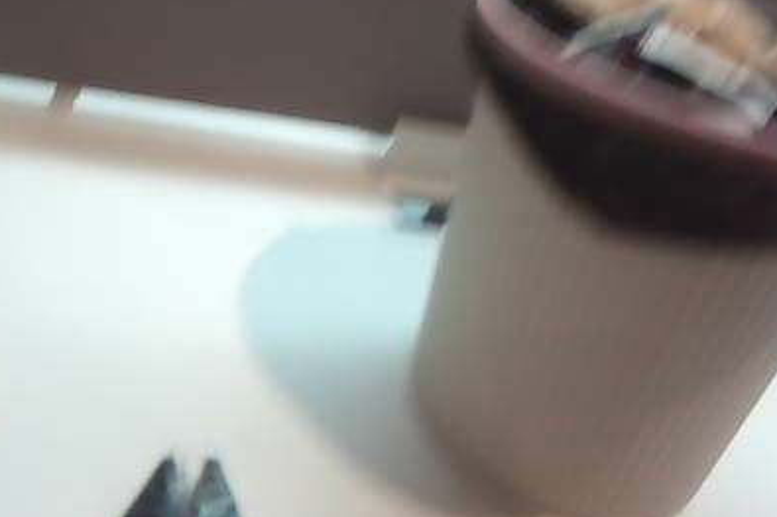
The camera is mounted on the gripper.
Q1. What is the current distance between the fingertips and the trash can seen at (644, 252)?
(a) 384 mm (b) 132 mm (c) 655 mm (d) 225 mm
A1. a

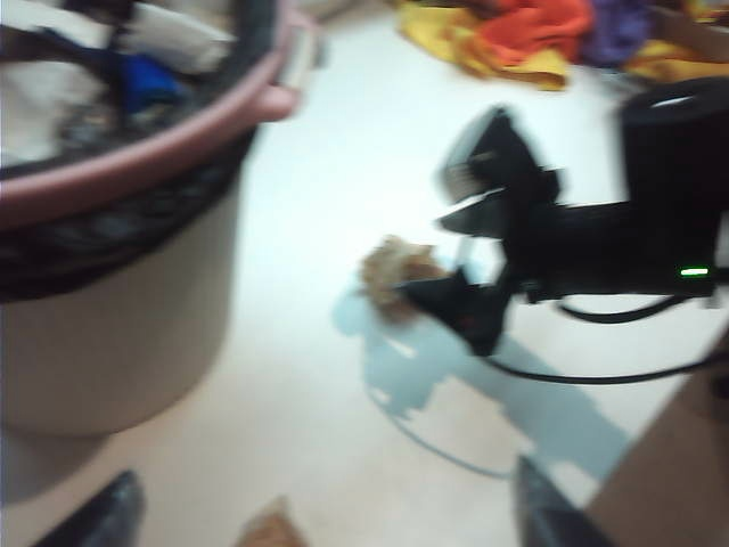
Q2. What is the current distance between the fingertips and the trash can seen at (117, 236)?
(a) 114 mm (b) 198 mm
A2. a

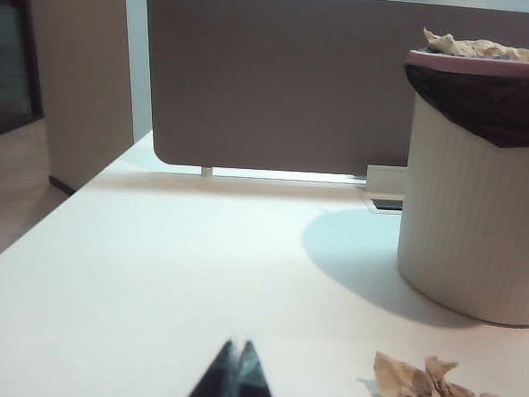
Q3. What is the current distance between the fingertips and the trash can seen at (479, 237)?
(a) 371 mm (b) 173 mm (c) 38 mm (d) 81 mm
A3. a

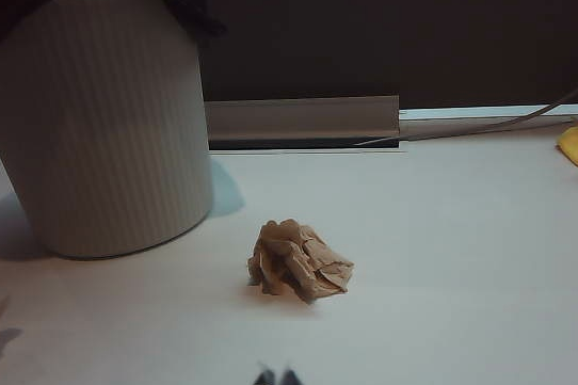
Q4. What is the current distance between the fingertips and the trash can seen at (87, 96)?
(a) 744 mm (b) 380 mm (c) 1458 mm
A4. b

